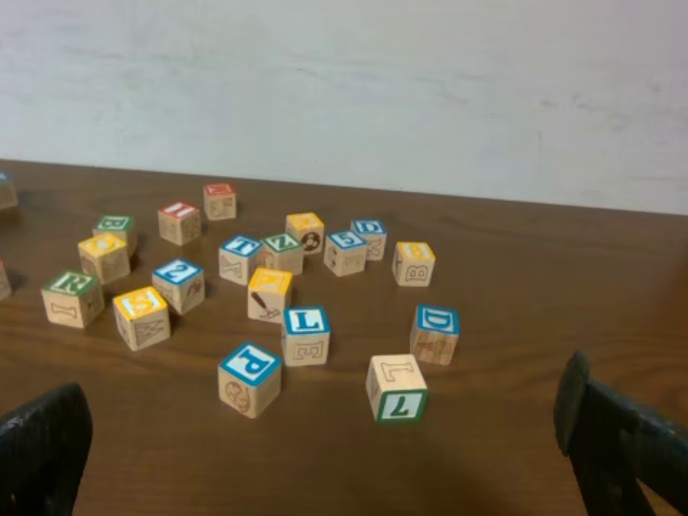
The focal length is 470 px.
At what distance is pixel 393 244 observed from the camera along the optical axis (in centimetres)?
50.7

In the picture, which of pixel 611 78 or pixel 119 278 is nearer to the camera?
pixel 119 278

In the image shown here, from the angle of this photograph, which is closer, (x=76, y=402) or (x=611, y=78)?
(x=76, y=402)

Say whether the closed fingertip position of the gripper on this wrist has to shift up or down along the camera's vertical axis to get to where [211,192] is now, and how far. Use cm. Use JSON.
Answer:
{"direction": "up", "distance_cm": 10.5}

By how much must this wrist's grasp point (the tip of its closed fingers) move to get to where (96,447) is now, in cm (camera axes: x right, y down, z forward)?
(-13.7, 7.5, 16.5)

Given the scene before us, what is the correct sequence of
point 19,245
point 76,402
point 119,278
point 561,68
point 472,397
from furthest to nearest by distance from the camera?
1. point 561,68
2. point 19,245
3. point 119,278
4. point 472,397
5. point 76,402

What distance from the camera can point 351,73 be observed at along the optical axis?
550mm

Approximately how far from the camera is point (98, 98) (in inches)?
21.70

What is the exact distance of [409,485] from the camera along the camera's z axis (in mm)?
266

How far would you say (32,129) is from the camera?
56.8 centimetres

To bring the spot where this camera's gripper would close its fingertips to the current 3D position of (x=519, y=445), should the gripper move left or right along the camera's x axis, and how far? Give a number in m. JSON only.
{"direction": "right", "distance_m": 0.116}

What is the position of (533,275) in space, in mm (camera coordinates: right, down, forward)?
(192, 18, 483)

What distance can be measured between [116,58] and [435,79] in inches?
14.82

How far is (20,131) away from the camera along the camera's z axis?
1.863ft

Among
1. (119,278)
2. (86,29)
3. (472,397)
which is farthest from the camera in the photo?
(86,29)

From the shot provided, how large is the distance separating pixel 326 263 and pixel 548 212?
33.7 cm

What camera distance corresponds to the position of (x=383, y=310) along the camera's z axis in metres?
0.40

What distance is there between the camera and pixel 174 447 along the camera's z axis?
267 millimetres

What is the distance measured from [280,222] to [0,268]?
0.27 meters

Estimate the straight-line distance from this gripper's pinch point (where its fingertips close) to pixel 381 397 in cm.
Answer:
20.3

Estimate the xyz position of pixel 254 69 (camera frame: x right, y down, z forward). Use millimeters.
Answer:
(-106, -223, 542)

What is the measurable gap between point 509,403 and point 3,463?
1.044 ft

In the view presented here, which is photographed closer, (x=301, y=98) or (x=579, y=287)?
(x=579, y=287)

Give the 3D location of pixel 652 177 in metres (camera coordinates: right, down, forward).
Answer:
(0.408, -0.107, 0.632)

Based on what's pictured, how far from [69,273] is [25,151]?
0.35 m

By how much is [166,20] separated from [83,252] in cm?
29.7

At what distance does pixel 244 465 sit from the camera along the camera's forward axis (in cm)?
26.3
